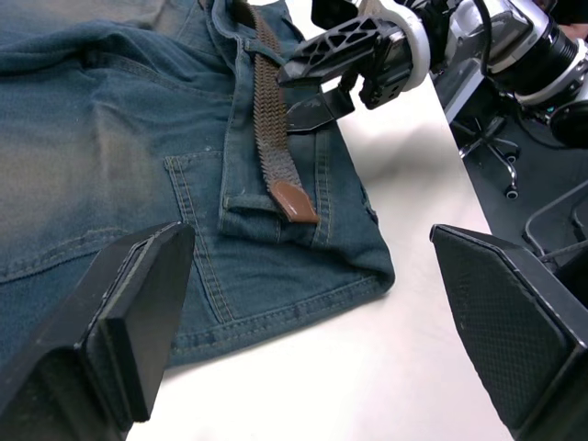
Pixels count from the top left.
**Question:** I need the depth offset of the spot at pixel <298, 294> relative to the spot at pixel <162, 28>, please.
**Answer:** Close to -13.5cm.

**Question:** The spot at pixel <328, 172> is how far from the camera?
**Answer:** 29.6cm from the camera.

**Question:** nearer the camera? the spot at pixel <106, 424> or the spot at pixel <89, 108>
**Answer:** Should be the spot at pixel <106, 424>.

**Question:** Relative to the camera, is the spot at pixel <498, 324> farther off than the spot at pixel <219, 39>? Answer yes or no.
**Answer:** No

